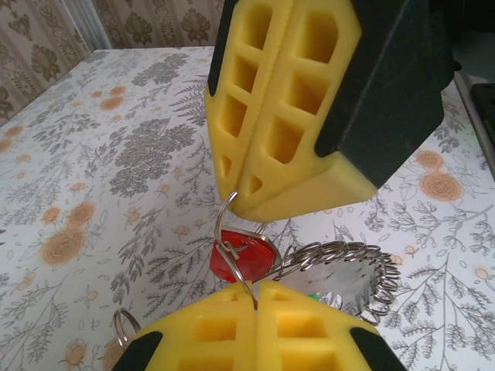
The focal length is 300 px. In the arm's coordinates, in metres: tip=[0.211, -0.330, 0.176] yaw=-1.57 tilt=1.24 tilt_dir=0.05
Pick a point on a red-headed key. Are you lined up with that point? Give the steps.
Red-headed key: pixel (246, 259)
Where the gripper would land, going straight down: below the picture
Offset right in the picture ≈ -0.004 m
Offset up in the picture ≈ 0.019 m
Picture right, in the arm's axes = (cos(yaw), sin(yaw)) = (cos(-1.57), sin(-1.57)) = (0.001, -1.000)
Picture up, in the arm's axes = (-sin(yaw), cos(yaw)) = (1.000, 0.001)
Move = offset right * picture right + offset up * picture up = -0.004 * (0.001, -1.000) + 0.019 * (1.000, 0.001) = (0.019, 0.004) m
Target = tip + move = (0.211, -0.330) + (0.019, 0.004) = (0.230, -0.326) m
Length of the move = sqrt(0.019^2 + 0.004^2) = 0.019 m
Lined up (within 0.02 m)? 0.019 < 0.02, so yes
